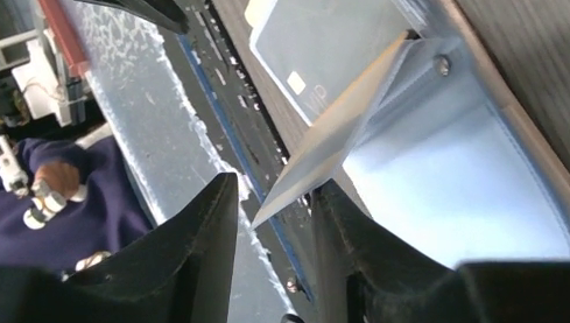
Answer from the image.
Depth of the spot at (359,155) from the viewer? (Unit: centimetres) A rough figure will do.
~21 cm.

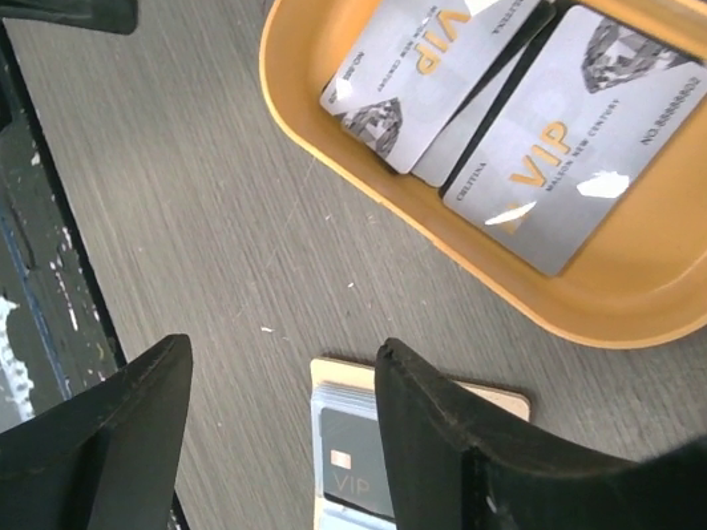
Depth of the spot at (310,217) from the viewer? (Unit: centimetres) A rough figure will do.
~28 cm.

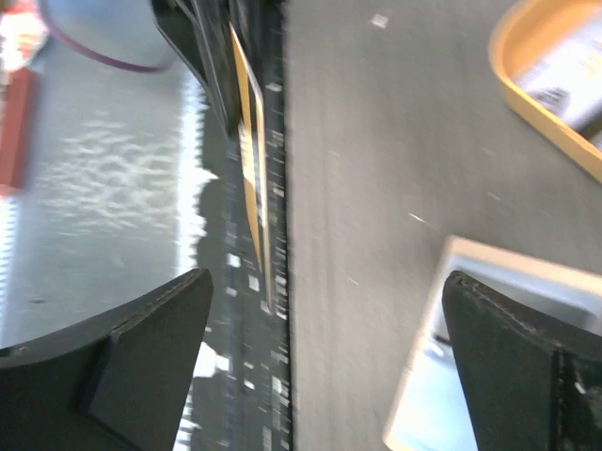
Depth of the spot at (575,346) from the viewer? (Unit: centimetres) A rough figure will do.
~7 cm.

